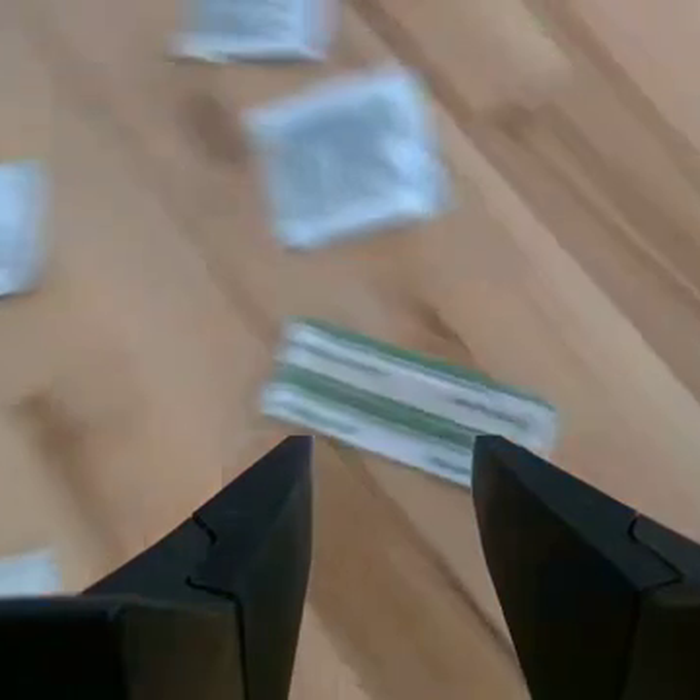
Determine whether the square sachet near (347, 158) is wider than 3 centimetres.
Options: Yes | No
Yes
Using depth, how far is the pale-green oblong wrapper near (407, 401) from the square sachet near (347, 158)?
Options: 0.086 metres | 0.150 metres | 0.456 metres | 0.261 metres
0.086 metres
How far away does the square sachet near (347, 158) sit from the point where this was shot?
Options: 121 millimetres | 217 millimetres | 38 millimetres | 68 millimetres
217 millimetres
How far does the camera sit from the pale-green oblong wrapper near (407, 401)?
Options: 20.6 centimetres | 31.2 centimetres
20.6 centimetres
